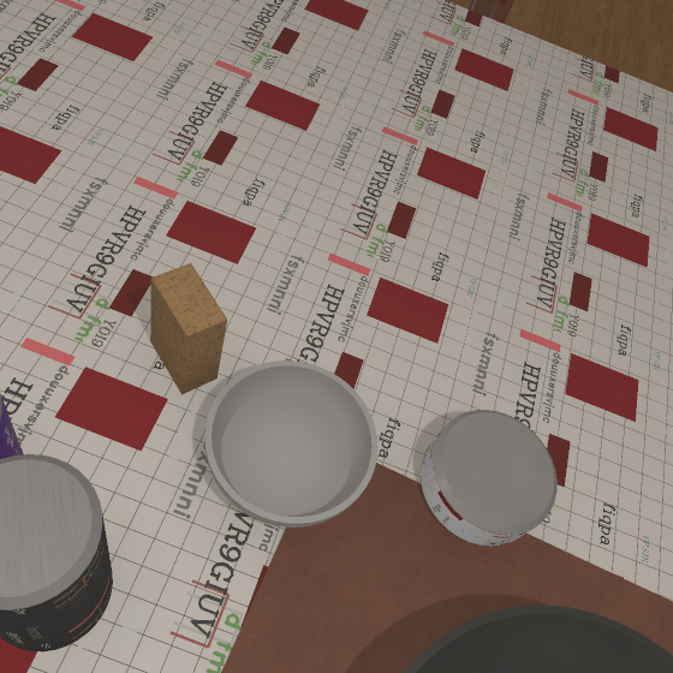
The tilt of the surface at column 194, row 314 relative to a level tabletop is 0 deg.
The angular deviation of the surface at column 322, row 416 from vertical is 90 deg.
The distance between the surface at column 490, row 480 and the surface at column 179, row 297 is 9 inches.
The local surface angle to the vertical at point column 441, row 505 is 0 deg.
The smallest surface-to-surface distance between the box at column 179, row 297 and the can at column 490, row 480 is 6 inches.
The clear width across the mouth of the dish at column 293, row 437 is 4 inches.
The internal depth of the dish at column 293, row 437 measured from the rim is 1 inch.
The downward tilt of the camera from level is 56 deg.
